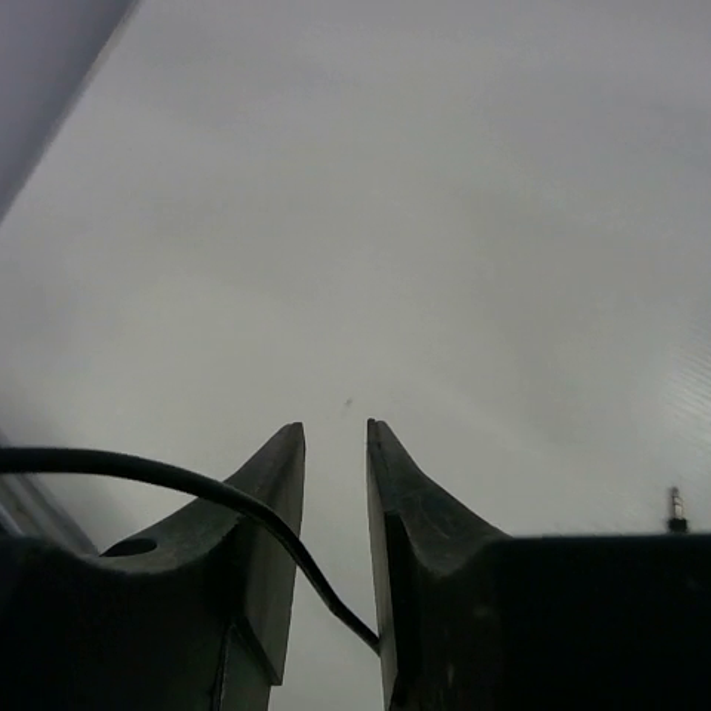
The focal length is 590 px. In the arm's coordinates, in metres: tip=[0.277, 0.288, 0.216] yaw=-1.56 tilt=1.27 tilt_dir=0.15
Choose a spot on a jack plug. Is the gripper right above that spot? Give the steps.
Jack plug: at (674, 508)
Spot straight below the gripper: (492, 511)
Gap right in the image ≈ 0.087 m
Gap up in the image ≈ -0.005 m
Image right, in the arm's axes = (cos(yaw), sin(yaw)) = (cos(-1.56), sin(-1.56)) = (0.011, -1.000)
Image up, in the arm's axes = (-sin(yaw), cos(yaw)) = (1.000, 0.011)
Move = gap right × image right + gap up × image up = 0.087 × (0.011, -1.000) + (-0.005) × (1.000, 0.011) = (-0.004, -0.087) m
Goal = tip + move = (0.277, 0.288) + (-0.004, -0.087) = (0.273, 0.201) m
Distance to move = √((-0.004)² + (-0.087)²) = 0.087 m
Lined up (within 0.02 m)? 0.087 ≥ 0.02, so no
